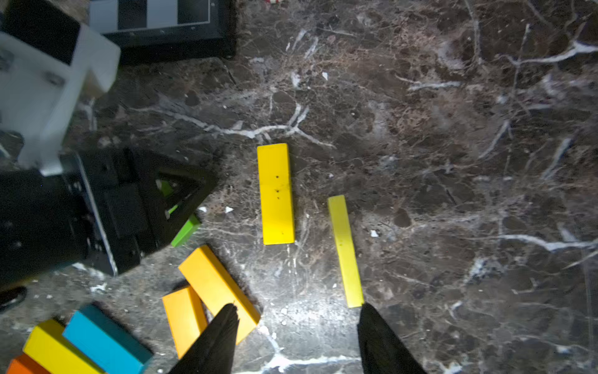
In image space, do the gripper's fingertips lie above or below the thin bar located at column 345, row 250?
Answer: In the picture, the gripper's fingertips are below the thin bar located at column 345, row 250.
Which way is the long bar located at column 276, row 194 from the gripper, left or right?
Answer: For the long bar located at column 276, row 194, it's left.
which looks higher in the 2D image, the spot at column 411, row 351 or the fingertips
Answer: In the 2D image, the fingertips appear higher than the spot at column 411, row 351.
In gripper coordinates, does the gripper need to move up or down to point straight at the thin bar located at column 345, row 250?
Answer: It's down in the gripper's frame.
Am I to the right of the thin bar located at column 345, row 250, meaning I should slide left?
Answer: no
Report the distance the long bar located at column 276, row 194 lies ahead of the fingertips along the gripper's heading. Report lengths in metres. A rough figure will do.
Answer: 0.11 metres or so.
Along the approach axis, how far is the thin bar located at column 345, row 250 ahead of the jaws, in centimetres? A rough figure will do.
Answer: Approximately 10 centimetres.
